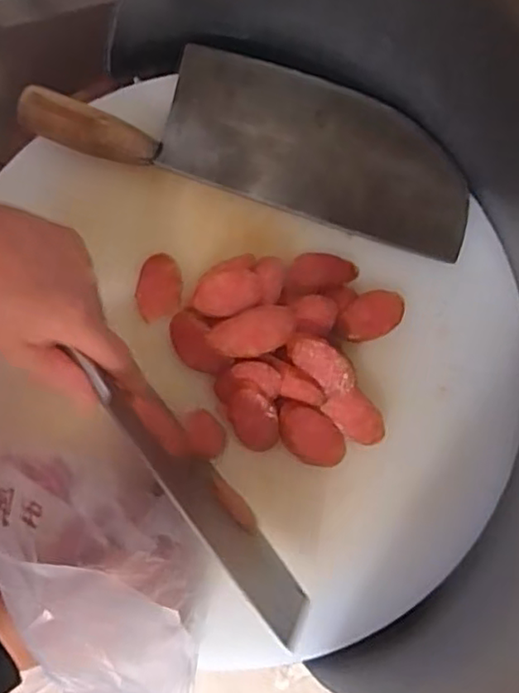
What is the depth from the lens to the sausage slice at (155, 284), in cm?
48.0
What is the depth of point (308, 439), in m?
0.450
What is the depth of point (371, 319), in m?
0.470
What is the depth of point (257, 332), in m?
0.441
